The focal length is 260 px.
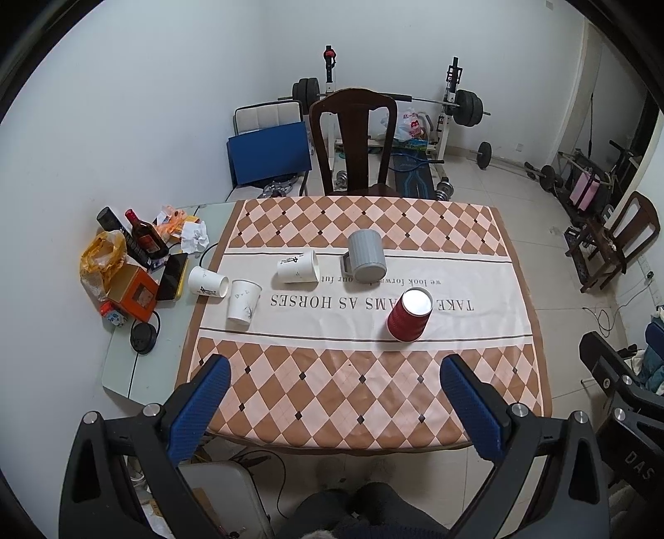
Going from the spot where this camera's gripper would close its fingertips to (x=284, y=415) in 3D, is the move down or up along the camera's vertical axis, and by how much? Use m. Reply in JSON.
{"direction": "down", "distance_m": 0.222}

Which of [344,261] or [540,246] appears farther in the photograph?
[540,246]

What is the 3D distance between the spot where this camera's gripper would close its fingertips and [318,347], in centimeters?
38.9

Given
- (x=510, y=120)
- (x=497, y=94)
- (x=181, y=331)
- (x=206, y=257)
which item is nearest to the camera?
(x=181, y=331)

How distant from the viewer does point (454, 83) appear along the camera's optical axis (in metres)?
1.352

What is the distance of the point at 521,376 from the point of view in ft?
1.399

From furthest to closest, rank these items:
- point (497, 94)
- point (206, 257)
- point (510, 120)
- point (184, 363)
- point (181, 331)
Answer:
1. point (510, 120)
2. point (497, 94)
3. point (206, 257)
4. point (181, 331)
5. point (184, 363)

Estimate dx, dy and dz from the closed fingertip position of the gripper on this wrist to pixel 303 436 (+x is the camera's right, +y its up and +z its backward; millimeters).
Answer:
(-55, -255, -275)

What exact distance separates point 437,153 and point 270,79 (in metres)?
1.539

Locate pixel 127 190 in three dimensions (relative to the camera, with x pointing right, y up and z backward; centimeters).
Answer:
(-61.8, 27.1, -53.9)

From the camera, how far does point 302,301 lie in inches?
22.21

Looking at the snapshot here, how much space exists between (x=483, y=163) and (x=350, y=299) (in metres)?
2.365

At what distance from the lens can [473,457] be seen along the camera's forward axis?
835 mm

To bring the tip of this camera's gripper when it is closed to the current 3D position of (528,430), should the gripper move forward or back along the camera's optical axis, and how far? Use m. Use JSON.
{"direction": "back", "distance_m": 0.078}

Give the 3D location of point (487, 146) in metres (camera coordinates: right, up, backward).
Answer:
(1.484, 1.293, -1.890)

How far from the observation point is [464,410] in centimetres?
8.2

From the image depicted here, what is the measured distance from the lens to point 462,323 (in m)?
0.511

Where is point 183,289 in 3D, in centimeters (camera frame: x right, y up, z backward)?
(-40.2, -2.5, -59.8)

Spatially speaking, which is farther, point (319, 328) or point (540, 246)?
point (540, 246)

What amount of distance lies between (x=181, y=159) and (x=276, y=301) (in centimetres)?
73.7

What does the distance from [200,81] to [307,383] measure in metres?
1.207

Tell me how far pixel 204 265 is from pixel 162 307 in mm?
168

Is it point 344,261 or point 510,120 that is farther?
point 510,120

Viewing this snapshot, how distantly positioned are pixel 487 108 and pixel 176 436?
2.741 meters

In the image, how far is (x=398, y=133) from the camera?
1719 mm

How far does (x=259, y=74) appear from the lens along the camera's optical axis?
129.3cm

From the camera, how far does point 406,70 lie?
1489 millimetres
